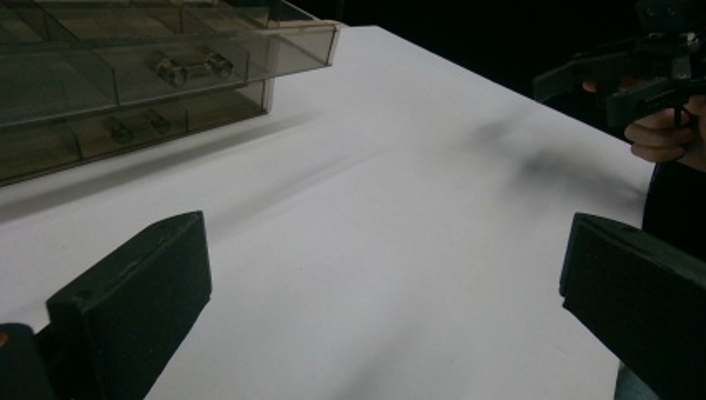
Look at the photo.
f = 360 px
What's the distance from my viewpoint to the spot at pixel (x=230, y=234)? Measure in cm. 21.8 cm.
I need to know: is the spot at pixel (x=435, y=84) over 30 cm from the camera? Yes.
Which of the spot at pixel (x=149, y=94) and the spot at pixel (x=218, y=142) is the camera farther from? The spot at pixel (x=218, y=142).
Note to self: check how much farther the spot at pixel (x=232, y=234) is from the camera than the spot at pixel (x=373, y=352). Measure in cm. 3.4 cm.
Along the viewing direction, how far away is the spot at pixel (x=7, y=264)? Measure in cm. 17.0 cm.
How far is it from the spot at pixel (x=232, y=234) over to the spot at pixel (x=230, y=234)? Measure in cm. 0.1 cm.
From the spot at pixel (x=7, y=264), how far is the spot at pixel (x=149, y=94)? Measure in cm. 10.5 cm.
